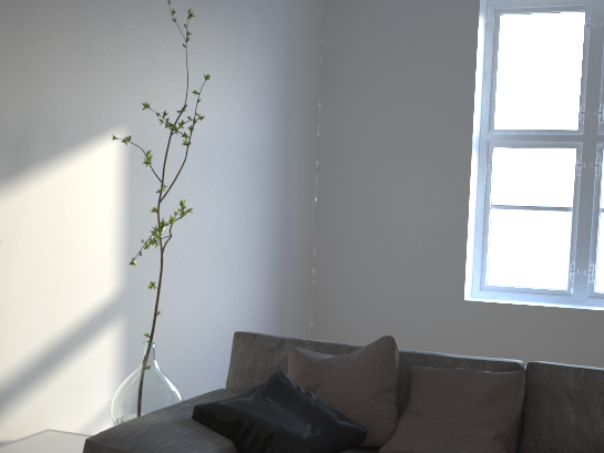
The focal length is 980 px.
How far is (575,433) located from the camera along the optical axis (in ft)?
10.3

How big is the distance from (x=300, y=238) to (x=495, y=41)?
1593 millimetres

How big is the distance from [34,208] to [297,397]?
1137 millimetres

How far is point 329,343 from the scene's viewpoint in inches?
139

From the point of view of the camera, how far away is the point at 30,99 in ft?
11.1

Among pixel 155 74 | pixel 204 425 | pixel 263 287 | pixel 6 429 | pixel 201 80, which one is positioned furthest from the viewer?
pixel 263 287

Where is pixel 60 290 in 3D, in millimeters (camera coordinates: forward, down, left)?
(3567, 235, 883)

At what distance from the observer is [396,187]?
5.76 m

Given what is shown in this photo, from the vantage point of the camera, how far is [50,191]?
349cm

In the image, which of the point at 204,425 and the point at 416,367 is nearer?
the point at 204,425

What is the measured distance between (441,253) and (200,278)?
1.68 meters

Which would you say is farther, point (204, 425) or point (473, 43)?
point (473, 43)

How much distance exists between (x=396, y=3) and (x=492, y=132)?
92cm

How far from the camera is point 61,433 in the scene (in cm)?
336

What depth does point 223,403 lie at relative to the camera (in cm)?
304

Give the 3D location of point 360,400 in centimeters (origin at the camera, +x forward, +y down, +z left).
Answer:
(324, 58, -20)

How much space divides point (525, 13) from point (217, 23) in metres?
1.99

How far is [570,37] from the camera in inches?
222

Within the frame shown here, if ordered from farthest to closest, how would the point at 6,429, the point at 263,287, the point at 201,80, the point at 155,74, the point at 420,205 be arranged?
the point at 420,205 > the point at 263,287 > the point at 201,80 > the point at 155,74 > the point at 6,429

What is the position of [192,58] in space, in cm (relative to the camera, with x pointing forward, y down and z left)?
(444, -75, 49)

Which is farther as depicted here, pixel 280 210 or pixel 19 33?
pixel 280 210

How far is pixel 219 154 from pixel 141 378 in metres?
1.51

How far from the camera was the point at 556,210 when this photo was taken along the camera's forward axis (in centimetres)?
566
